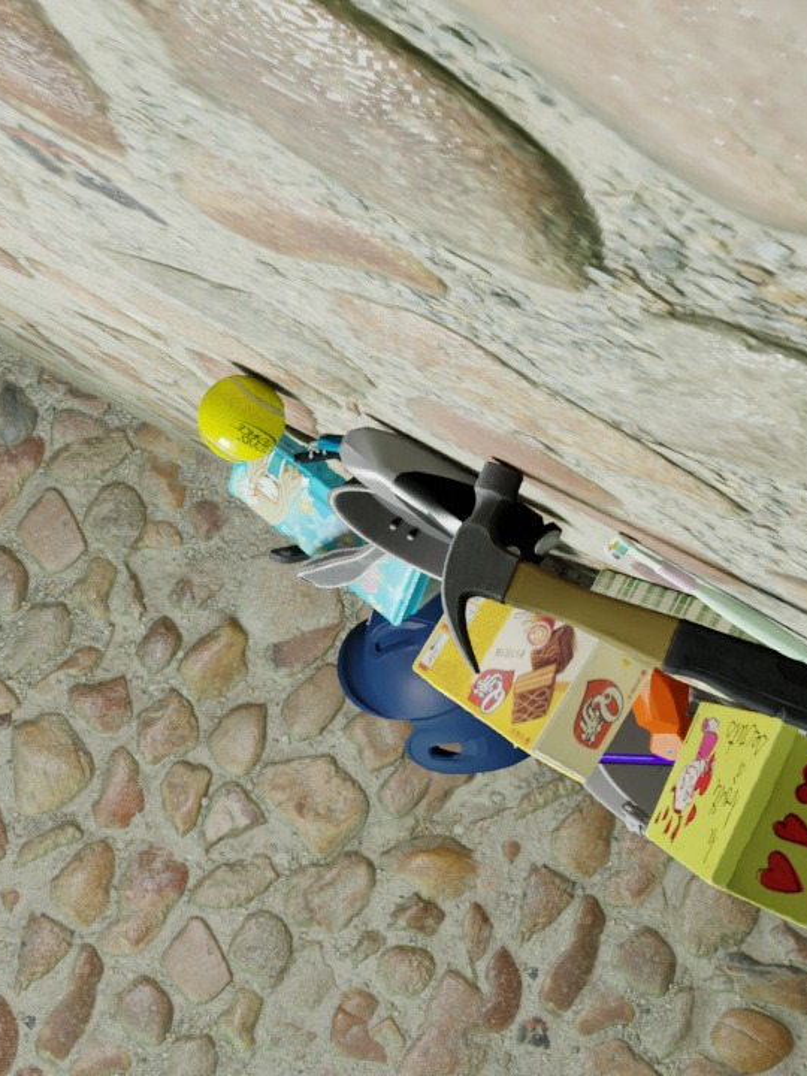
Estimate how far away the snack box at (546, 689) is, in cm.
114.0
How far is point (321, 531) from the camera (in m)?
1.280
